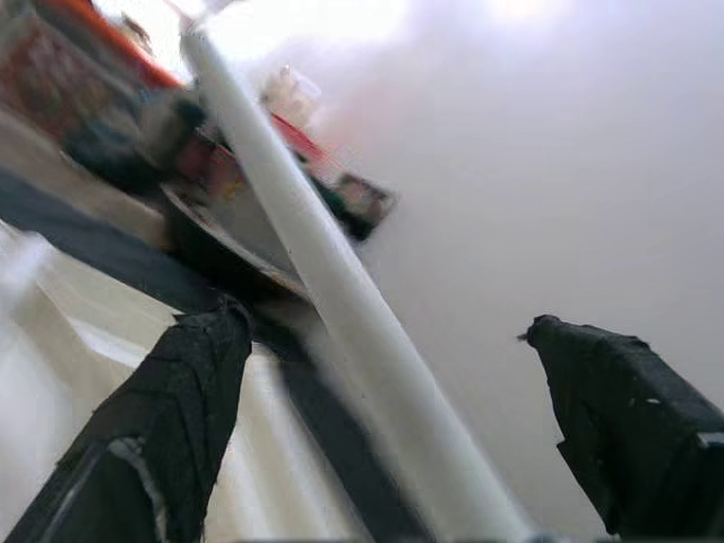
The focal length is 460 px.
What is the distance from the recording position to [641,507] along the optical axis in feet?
0.23

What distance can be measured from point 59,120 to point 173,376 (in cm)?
115.6

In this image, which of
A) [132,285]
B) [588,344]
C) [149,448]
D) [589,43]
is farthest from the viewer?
[589,43]

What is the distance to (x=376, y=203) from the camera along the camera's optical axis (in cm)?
105.4

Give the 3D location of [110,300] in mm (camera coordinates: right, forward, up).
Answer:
(-257, 461, -28)

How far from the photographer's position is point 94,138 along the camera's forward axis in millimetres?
1003

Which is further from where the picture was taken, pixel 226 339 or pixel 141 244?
pixel 141 244

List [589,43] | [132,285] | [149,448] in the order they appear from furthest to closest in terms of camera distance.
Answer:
1. [589,43]
2. [132,285]
3. [149,448]

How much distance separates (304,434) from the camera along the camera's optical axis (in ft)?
1.71

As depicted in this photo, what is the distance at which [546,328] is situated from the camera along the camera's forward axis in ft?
0.33

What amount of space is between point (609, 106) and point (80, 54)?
1035 millimetres

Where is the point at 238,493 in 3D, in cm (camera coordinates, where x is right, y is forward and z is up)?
(-9.6, 34.5, -16.4)

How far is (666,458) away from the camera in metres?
0.06

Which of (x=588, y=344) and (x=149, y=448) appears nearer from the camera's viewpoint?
(x=149, y=448)

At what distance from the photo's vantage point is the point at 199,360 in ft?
0.25

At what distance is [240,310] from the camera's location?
0.334 feet

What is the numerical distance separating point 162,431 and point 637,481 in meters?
0.07

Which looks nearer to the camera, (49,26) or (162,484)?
(162,484)

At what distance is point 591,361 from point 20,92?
1.20 meters

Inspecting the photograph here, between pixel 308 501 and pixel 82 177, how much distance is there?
92.5 centimetres

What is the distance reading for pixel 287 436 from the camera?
0.49m

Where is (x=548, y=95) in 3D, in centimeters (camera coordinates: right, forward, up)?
(34.0, 87.5, 33.4)
